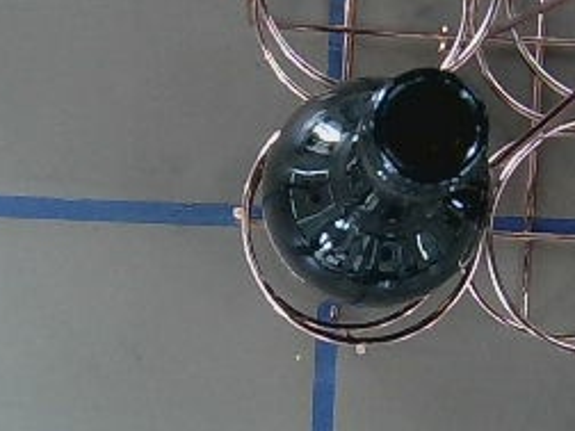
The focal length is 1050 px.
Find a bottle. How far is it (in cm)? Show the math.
Pixel: (366, 208)
Edges: (262, 192), (488, 183)
Size in pixels = √((488 − 262)² + (192 − 183)²) = 226 px
Actual size ≈ 6.9 cm
Distance = focal length × actual size ÷ size in pixels = 1050 × 6.9 ÷ 226 = 32.1 cm
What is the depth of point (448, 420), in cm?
49.3
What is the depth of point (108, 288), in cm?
48.3
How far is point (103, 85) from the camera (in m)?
0.475
